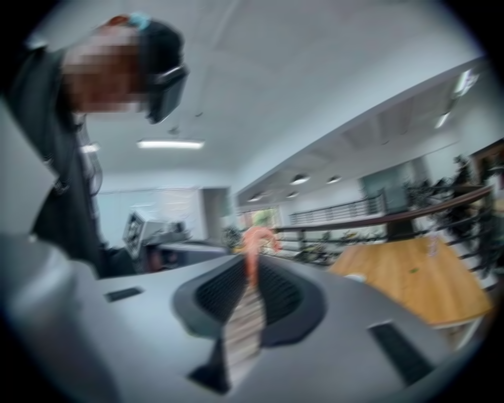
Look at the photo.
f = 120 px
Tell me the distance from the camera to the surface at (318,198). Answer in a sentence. The camera is separated from the surface at (318,198) by 6.20 m.
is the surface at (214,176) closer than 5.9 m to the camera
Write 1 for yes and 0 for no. 1
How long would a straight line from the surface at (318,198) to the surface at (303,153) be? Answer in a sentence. Taking depth into account, the surface at (318,198) and the surface at (303,153) are 5.61 m apart.
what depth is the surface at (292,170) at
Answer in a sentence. The estimated depth of the surface at (292,170) from the camera is 5.13 m.
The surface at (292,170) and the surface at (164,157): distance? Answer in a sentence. The Euclidean distance from the surface at (292,170) to the surface at (164,157) measures 4.83 m.
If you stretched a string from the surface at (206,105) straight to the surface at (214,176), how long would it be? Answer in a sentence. The 3D distance between the surface at (206,105) and the surface at (214,176) comes to 1.69 m.
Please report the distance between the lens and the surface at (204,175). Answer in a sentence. From where the picture was taken, the surface at (204,175) is about 2.94 m away.
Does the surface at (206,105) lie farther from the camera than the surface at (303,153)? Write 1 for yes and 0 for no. 1
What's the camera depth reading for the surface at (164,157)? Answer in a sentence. The range from the camera to the surface at (164,157) is 2.46 m.
